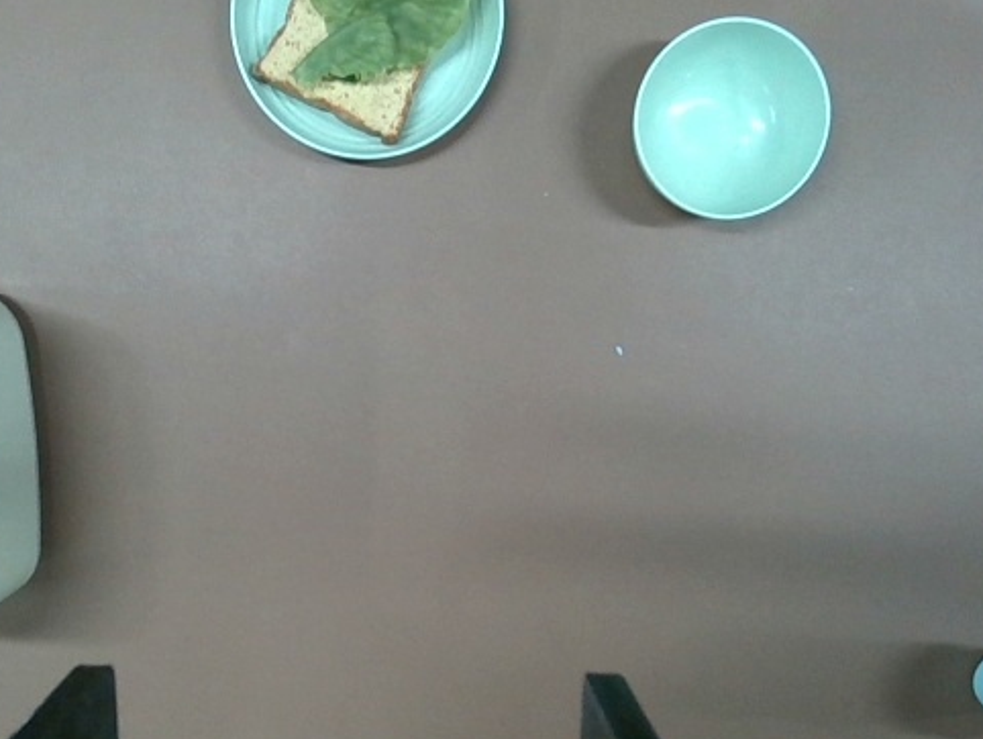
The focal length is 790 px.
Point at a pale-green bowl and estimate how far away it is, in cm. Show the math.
Pixel: (731, 111)
Opposite edges: (731, 17), (731, 219)
Apparent span = 219 - 17 = 202 px
Real span ≈ 13.8 cm
Depth = focal length * real span / apparent span = 790 * 13.8 / 202 = 54.0 cm
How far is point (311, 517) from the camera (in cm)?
64.7
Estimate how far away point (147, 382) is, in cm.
63.6
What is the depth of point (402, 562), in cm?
65.0
